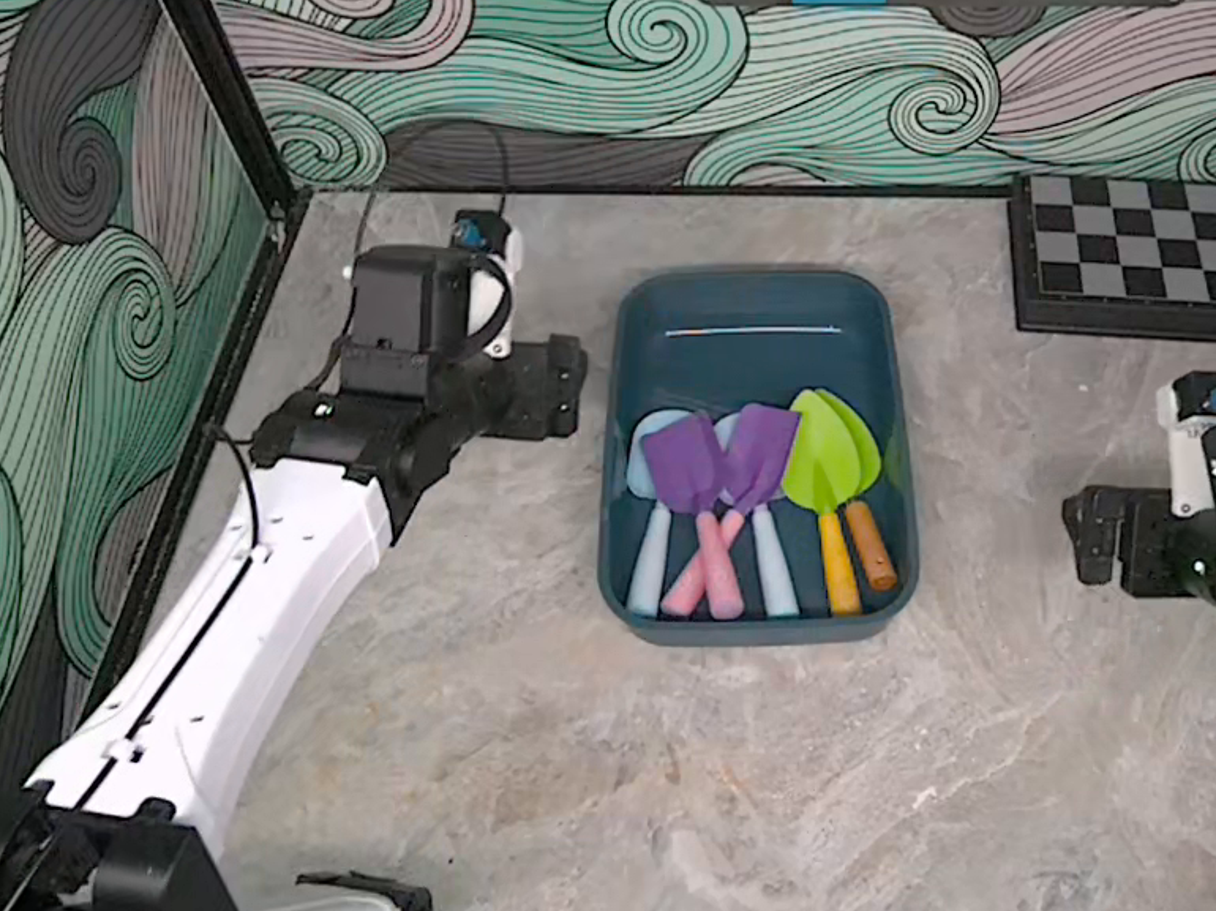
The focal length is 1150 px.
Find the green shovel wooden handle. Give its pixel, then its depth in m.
(859, 431), 1.022 m
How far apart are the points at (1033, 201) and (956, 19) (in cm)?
20.3
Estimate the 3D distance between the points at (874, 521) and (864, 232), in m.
0.36
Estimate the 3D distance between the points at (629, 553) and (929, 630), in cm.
25.1
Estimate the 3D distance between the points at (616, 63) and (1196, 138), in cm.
62.2
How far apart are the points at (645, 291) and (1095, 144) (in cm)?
52.6
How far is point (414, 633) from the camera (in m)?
0.92
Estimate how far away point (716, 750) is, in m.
0.86
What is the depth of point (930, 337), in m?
1.11
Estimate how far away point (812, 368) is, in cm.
108.0
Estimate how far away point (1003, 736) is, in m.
0.87
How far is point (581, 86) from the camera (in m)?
1.19
